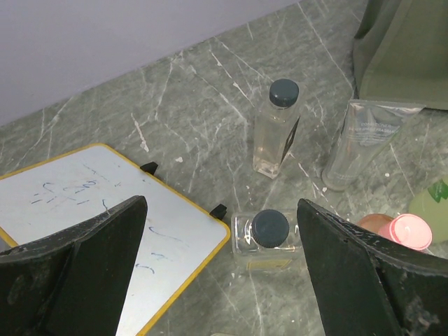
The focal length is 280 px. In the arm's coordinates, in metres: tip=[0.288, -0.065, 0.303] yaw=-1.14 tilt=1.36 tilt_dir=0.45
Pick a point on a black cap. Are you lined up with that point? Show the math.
Black cap: pixel (269, 229)
Where the gripper would land if lowered straight down: (236, 254)
Gap right in the picture ≈ 0.033 m
Gap up in the picture ≈ 0.018 m
Picture right, in the arm's axes = (cos(yaw), sin(yaw)) = (cos(-1.14), sin(-1.14)) = (0.418, -0.909)
Picture up, in the arm's axes = (-sin(yaw), cos(yaw)) = (0.909, 0.418)
Move = gap right × picture right + gap up × picture up = 0.033 × (0.418, -0.909) + 0.018 × (0.909, 0.418) = (0.030, -0.022) m
Goal = tip + move = (0.288, -0.065) + (0.030, -0.022) = (0.318, -0.087) m
Length of the move = √(0.030² + (-0.022)²) = 0.037 m
Lined up (within 0.02 m)? 0.037 ≥ 0.02, so no
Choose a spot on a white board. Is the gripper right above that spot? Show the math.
White board: pixel (49, 197)
Where the gripper would land if lowered straight down: (236, 254)
Gap right in the picture ≈ -0.257 m
Gap up in the picture ≈ 0.085 m
Picture right, in the arm's axes = (cos(yaw), sin(yaw)) = (cos(-1.14), sin(-1.14)) = (0.418, -0.909)
Picture up, in the arm's axes = (-sin(yaw), cos(yaw)) = (0.909, 0.418)
Move = gap right × picture right + gap up × picture up = -0.257 × (0.418, -0.909) + 0.085 × (0.909, 0.418) = (-0.030, 0.269) m
Goal = tip + move = (0.288, -0.065) + (-0.030, 0.269) = (0.258, 0.204) m
Length of the move = √((-0.030)² + 0.269²) = 0.271 m
Lined up (within 0.02 m)? 0.271 ≥ 0.02, so no
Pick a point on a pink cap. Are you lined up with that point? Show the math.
Pink cap: pixel (408, 230)
Where the gripper would land if lowered straight down: (236, 254)
Gap right in the picture ≈ 0.145 m
Gap up in the picture ≈ 0.009 m
Picture right, in the arm's axes = (cos(yaw), sin(yaw)) = (cos(-1.14), sin(-1.14)) = (0.418, -0.909)
Picture up, in the arm's axes = (-sin(yaw), cos(yaw)) = (0.909, 0.418)
Move = gap right × picture right + gap up × picture up = 0.145 × (0.418, -0.909) + 0.009 × (0.909, 0.418) = (0.069, -0.128) m
Goal = tip + move = (0.288, -0.065) + (0.069, -0.128) = (0.357, -0.193) m
Length of the move = √(0.069² + (-0.128)²) = 0.145 m
Lined up (within 0.02 m)? 0.145 ≥ 0.02, so no
